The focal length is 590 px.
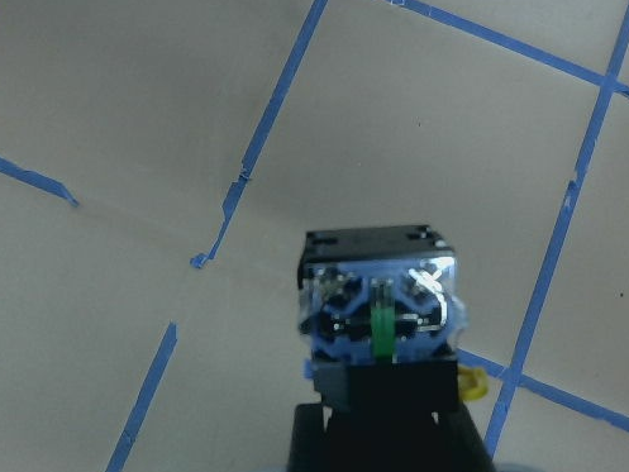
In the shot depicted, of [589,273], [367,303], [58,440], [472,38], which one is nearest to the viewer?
[367,303]

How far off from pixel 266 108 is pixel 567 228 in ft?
0.819

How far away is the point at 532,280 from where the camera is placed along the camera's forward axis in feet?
1.435

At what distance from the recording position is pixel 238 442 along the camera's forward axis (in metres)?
0.412

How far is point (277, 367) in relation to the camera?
1.383 feet

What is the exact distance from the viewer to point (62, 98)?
17.69 inches

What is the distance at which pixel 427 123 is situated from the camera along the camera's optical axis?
0.455 m

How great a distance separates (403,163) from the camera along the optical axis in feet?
1.474

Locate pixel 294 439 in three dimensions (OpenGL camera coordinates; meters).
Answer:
(-0.005, -0.048, -0.139)

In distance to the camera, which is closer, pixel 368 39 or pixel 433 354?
pixel 433 354

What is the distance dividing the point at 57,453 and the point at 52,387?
4.4cm

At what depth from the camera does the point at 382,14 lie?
46.9 cm

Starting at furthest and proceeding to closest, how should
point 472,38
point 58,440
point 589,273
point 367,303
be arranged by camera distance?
point 472,38
point 589,273
point 58,440
point 367,303

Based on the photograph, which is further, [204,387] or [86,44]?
[86,44]

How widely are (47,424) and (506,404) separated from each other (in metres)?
0.323

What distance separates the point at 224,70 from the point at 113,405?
0.260m

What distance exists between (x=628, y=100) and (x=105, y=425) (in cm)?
46.7

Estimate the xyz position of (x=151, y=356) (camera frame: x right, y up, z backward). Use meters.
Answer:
(-0.115, -0.085, -0.420)

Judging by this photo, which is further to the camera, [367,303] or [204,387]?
[204,387]

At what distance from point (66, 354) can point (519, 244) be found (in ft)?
1.114

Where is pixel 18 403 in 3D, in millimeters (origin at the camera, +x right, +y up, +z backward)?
(-204, -115, -413)

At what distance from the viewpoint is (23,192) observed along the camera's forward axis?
437 millimetres

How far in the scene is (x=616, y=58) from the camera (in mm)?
470
